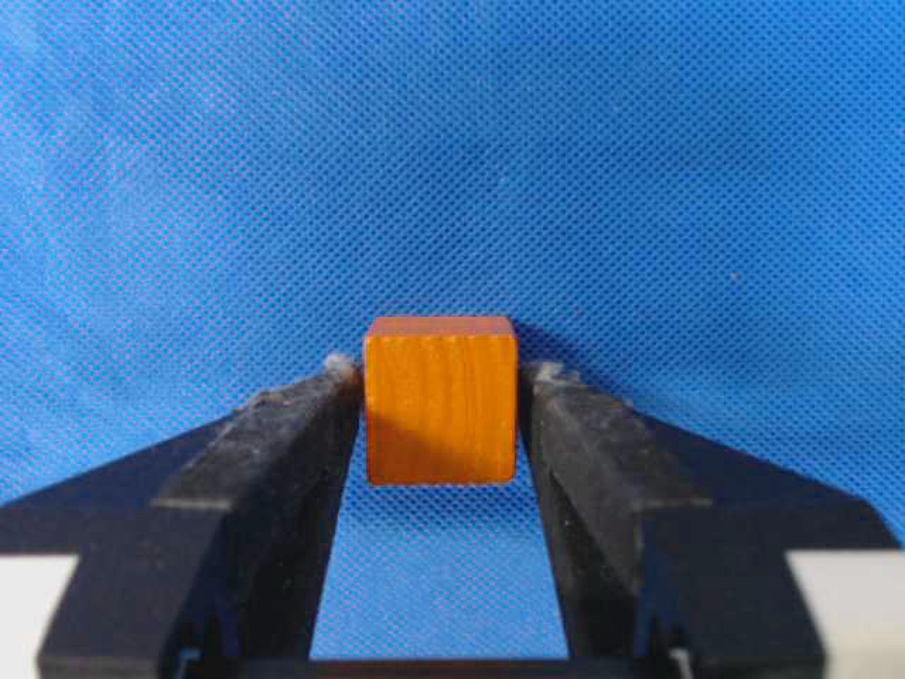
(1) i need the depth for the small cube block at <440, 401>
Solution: 6.5in
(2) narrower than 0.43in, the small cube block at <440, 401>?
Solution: no
